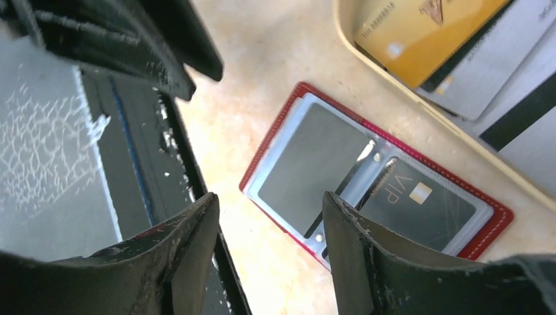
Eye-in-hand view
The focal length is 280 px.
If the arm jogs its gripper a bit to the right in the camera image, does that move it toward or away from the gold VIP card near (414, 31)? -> toward
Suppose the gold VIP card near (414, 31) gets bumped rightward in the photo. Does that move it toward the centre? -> no
